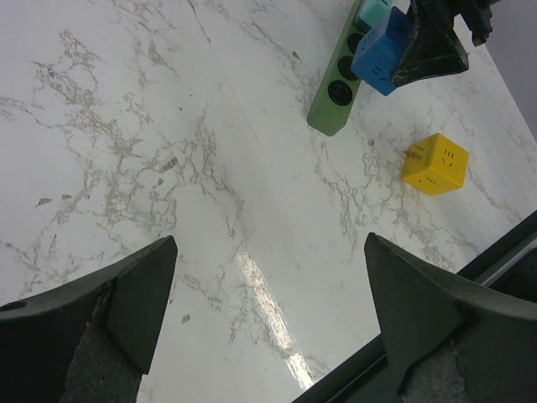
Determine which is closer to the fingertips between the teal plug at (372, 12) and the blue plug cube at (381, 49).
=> The blue plug cube
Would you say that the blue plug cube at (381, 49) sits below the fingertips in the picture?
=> No
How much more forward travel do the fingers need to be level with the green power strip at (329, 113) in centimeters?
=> 27.8 cm
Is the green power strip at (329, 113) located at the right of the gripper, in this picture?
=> Yes
